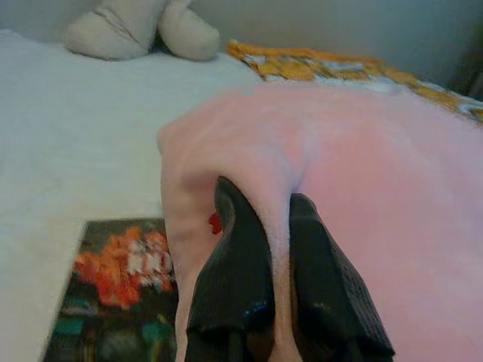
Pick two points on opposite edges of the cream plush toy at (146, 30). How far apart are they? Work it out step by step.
Physical span ≈ 47.8 cm
Opposite edges: (66, 30), (216, 30)
Apparent span = 216 − 66 = 150 px
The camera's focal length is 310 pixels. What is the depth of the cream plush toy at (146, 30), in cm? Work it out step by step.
Depth = focal length × physical span / apparent span = 310 × 47.8 / 150 = 98.8 cm
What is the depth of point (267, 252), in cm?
6.5
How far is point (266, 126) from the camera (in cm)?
13.6
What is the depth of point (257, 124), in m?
0.140
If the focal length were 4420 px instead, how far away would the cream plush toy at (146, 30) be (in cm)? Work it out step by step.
Depth = focal length × physical span / apparent span = 4420 × 47.8 / 150 = 1408.5 cm
